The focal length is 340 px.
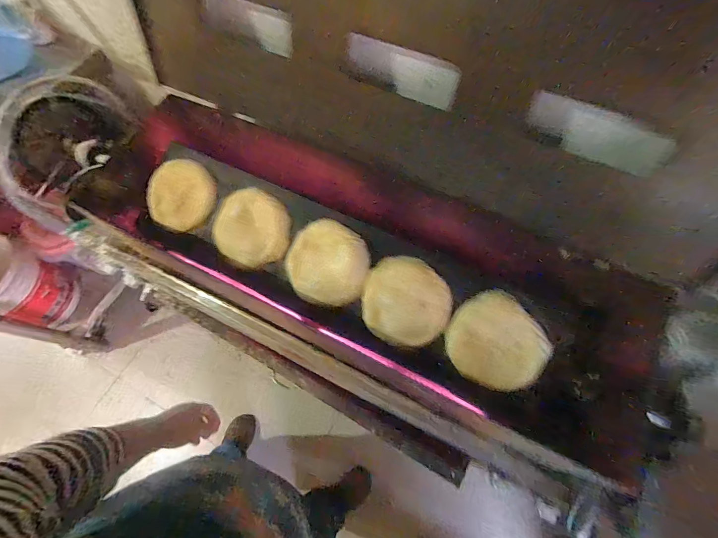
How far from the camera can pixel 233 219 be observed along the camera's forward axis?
601 mm

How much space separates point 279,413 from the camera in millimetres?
1262

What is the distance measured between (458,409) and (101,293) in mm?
1266

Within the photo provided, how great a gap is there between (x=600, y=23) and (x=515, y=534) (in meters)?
1.317

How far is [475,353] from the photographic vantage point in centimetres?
50.7

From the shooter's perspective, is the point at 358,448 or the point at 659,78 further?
the point at 358,448

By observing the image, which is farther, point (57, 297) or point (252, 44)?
point (57, 297)

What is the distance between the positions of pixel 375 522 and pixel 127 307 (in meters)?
1.168

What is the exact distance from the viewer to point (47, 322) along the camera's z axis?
112.9 centimetres

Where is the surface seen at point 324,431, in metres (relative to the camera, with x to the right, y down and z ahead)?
(-0.127, 0.593, 1.248)

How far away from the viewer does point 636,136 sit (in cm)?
39.6

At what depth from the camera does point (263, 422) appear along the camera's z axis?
4.115 ft

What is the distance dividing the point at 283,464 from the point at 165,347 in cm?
63.5

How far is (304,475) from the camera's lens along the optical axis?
3.996 feet

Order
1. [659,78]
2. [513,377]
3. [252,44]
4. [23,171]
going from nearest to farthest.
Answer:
[659,78], [513,377], [252,44], [23,171]

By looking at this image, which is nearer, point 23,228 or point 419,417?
point 419,417

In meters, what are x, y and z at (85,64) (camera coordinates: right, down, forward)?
(-0.671, -0.502, 0.841)

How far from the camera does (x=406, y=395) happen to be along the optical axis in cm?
64.5

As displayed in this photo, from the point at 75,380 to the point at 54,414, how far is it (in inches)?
5.28

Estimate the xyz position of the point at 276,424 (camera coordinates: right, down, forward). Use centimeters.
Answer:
(-29.9, 56.7, 124.9)

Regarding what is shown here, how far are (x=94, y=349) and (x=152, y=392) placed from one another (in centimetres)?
26.6

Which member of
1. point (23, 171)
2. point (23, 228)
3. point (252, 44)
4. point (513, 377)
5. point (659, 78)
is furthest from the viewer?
point (23, 228)

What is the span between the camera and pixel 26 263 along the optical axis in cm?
102.0
